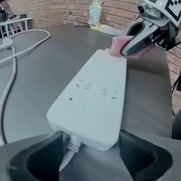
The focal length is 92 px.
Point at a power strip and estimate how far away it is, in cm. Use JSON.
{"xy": [94, 86], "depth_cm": 13.9}
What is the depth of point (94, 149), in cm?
10.1
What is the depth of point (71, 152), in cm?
9.3
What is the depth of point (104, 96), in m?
0.129
